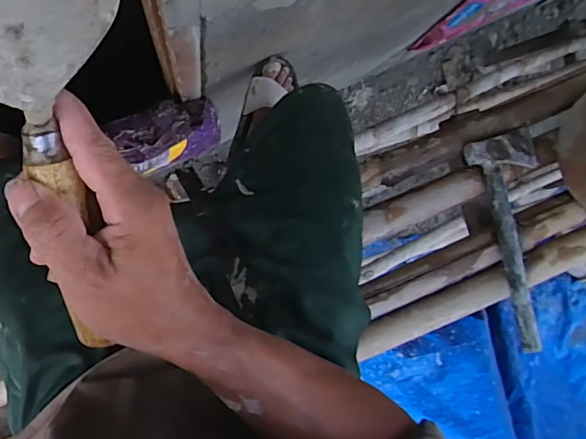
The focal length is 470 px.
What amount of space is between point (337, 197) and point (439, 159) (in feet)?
0.626

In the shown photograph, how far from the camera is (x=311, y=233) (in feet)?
1.587

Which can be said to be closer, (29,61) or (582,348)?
(29,61)

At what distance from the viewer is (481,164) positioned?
0.630 metres

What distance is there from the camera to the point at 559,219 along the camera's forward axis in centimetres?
65.3

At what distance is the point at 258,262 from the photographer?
48.4cm

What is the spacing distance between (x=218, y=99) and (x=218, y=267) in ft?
3.086

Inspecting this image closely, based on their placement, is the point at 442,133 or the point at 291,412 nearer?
the point at 291,412

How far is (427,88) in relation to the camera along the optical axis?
90.35 inches

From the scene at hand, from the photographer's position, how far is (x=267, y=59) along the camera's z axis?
0.971 meters

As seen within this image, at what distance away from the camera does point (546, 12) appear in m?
2.501

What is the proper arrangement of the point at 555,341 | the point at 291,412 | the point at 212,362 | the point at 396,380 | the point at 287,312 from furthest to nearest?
the point at 555,341 → the point at 396,380 → the point at 287,312 → the point at 291,412 → the point at 212,362

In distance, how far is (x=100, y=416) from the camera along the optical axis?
0.339 m

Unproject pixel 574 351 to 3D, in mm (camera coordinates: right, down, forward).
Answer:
(1398, 669, 2510)

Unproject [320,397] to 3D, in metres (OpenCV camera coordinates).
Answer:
(0.017, 0.114, 0.301)

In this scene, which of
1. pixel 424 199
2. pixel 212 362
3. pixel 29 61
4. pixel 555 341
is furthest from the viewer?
pixel 555 341

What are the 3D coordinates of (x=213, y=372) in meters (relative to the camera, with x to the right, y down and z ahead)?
(-0.044, 0.084, 0.255)

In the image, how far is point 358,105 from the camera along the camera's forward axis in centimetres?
221.8

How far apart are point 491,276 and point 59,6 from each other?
1.957 feet

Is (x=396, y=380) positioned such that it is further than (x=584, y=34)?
No

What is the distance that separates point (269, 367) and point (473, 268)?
43.4 centimetres

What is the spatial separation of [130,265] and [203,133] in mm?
1119

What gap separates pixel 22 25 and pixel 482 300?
2.055 feet
